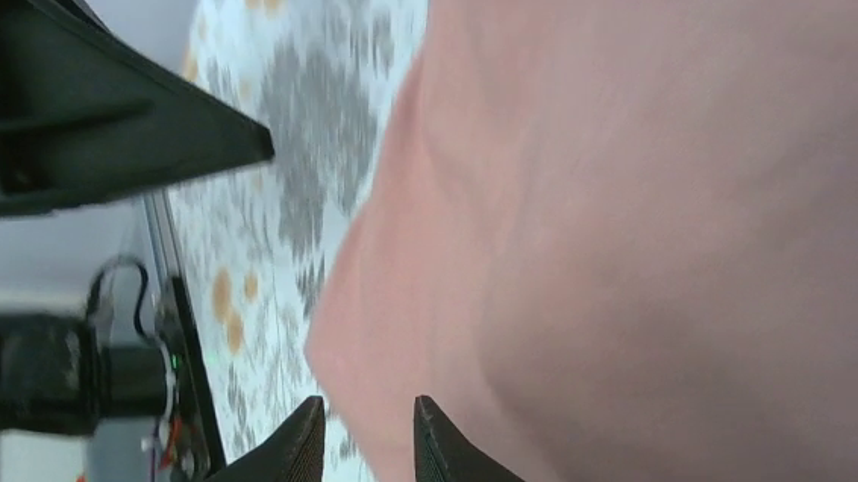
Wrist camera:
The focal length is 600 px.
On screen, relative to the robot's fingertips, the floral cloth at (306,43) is higher.
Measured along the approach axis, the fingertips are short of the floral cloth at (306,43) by 26 centimetres.
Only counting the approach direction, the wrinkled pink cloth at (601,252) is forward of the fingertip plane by 4 centimetres.
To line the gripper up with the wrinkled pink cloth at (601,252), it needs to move 6 centimetres right.
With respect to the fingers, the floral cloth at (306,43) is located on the left.
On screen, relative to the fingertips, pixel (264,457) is lower.
